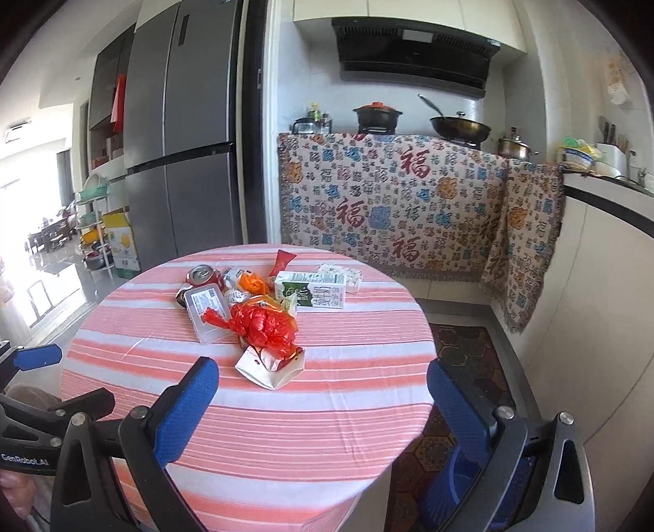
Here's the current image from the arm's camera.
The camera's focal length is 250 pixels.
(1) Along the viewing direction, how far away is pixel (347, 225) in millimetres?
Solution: 935 mm
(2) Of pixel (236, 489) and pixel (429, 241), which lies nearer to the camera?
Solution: Pixel (236, 489)
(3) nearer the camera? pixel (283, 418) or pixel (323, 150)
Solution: Pixel (283, 418)
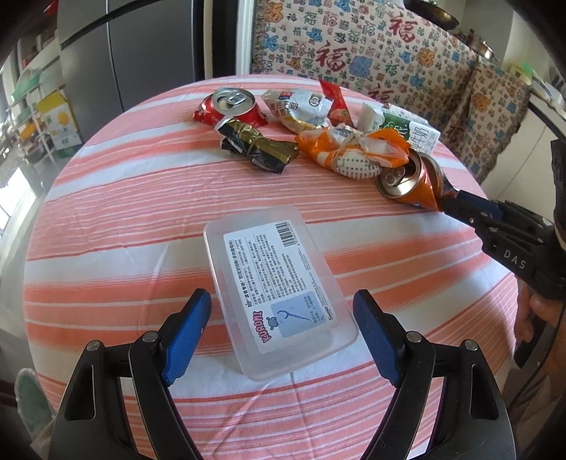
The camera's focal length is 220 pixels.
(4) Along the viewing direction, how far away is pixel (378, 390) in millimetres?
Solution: 94 mm
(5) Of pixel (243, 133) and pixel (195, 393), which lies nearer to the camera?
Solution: Pixel (195, 393)
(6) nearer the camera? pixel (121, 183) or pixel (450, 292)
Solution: Pixel (450, 292)
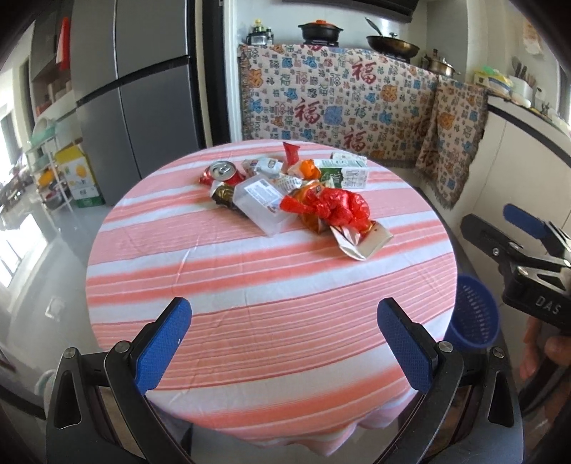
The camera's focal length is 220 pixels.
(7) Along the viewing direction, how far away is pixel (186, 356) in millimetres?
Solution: 165 mm
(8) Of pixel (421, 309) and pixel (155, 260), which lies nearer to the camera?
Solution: Pixel (421, 309)
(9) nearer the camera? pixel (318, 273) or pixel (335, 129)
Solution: Pixel (318, 273)
